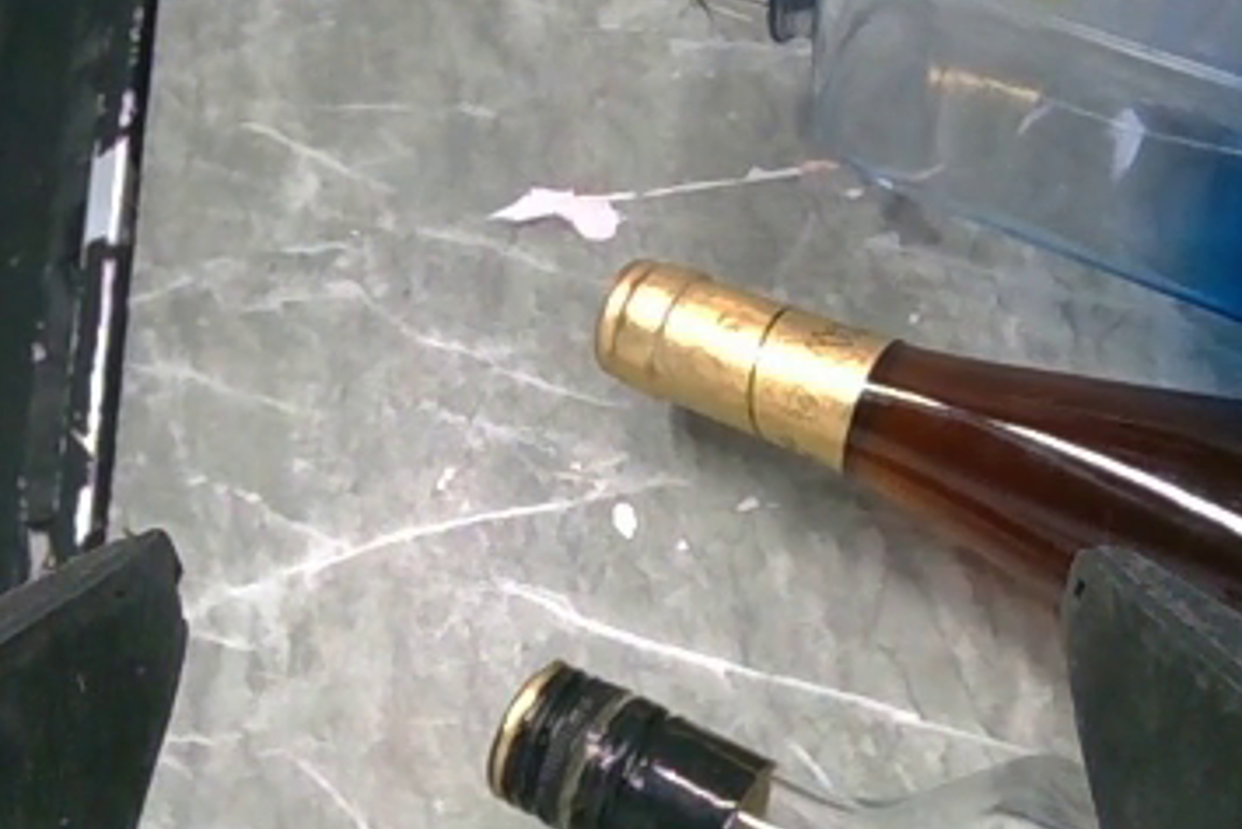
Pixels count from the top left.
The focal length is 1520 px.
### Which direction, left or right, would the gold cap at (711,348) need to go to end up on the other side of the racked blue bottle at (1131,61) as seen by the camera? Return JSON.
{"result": "right"}

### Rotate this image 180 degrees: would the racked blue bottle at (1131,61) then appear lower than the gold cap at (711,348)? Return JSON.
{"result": "yes"}

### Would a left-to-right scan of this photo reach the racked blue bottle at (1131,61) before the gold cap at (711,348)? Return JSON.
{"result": "no"}

